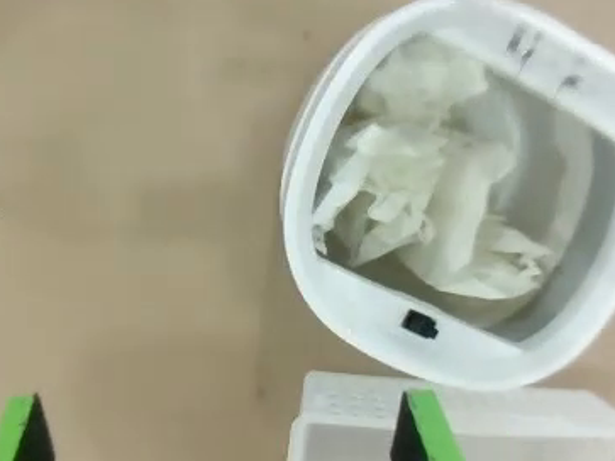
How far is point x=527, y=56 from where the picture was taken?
About 7.7 inches.

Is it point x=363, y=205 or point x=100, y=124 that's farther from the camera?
Point x=100, y=124.

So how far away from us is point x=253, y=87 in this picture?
About 12.7 inches.

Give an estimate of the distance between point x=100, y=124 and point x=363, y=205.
About 6.4 inches.

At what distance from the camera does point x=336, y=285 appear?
About 8.3 inches.

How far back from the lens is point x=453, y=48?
About 8.4 inches.

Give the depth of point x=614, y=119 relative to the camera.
About 7.8 inches.

